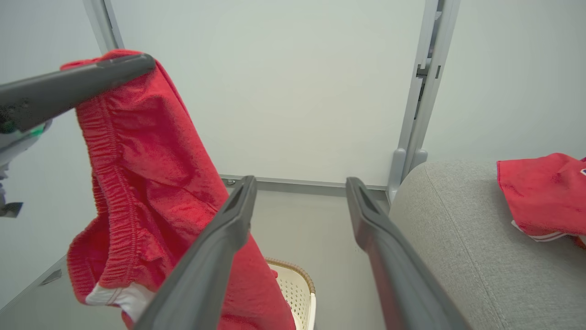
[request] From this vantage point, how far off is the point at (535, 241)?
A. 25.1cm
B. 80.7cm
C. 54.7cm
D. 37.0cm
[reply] A. 25.1cm
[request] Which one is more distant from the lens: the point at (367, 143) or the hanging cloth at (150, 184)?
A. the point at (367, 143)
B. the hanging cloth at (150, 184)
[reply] A. the point at (367, 143)
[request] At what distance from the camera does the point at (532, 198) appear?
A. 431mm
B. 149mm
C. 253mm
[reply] C. 253mm
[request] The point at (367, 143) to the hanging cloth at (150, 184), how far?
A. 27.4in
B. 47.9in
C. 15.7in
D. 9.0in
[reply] A. 27.4in
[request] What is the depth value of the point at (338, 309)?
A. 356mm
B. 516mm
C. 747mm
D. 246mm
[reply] B. 516mm
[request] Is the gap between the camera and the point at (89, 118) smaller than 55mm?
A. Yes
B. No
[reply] B. No
